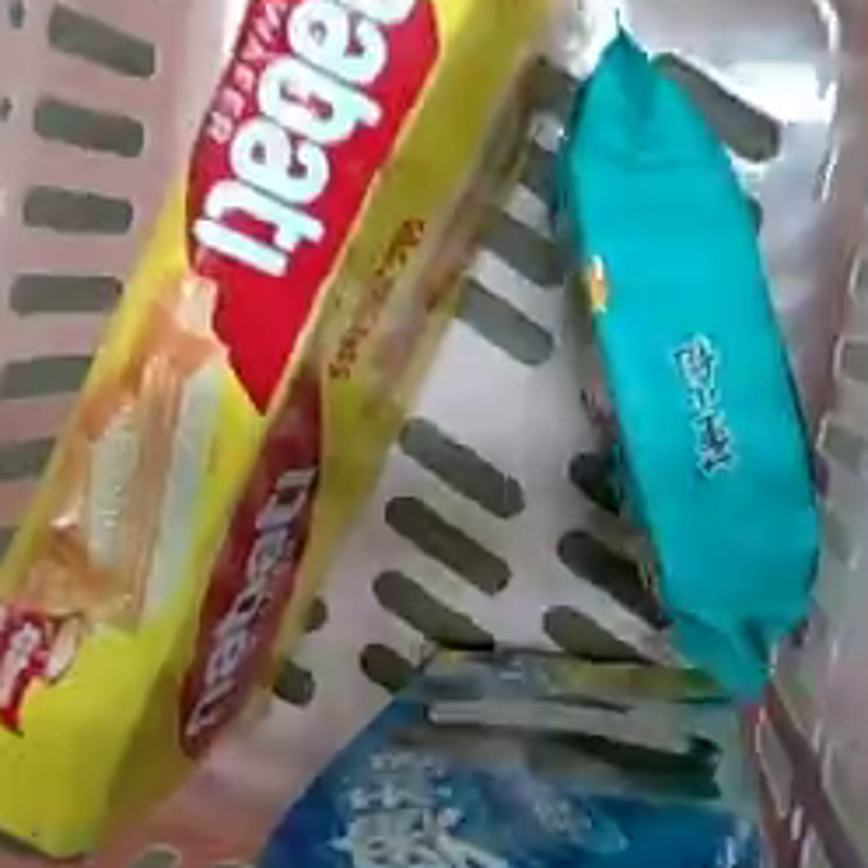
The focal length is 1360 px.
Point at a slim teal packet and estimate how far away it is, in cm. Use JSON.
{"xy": [656, 218], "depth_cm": 26.3}
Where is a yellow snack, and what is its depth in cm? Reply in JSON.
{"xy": [285, 306], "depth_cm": 22.1}
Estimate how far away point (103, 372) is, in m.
0.223
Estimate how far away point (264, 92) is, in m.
0.213
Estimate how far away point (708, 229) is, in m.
0.265
